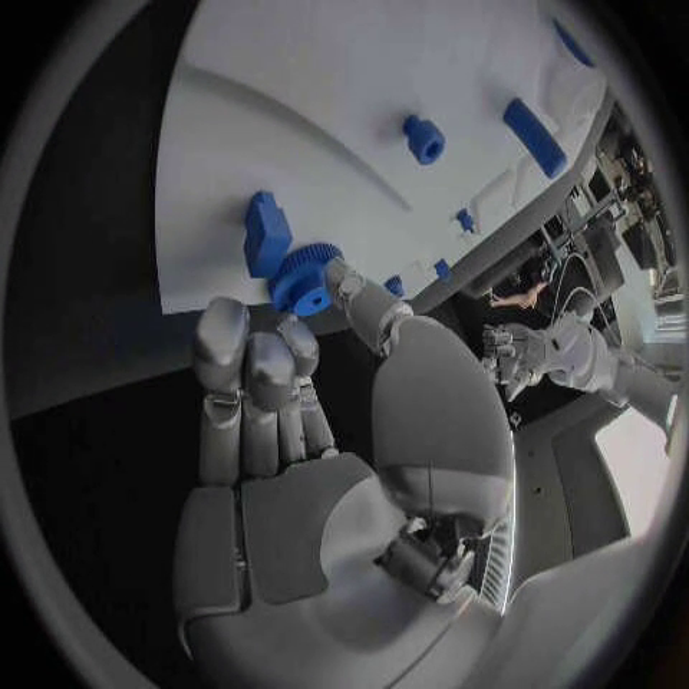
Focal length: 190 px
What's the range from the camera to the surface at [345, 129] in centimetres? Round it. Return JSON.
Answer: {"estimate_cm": 6}
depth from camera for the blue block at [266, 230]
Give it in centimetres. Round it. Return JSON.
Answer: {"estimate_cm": 6}
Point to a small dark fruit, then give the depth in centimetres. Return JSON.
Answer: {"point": null, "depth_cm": null}
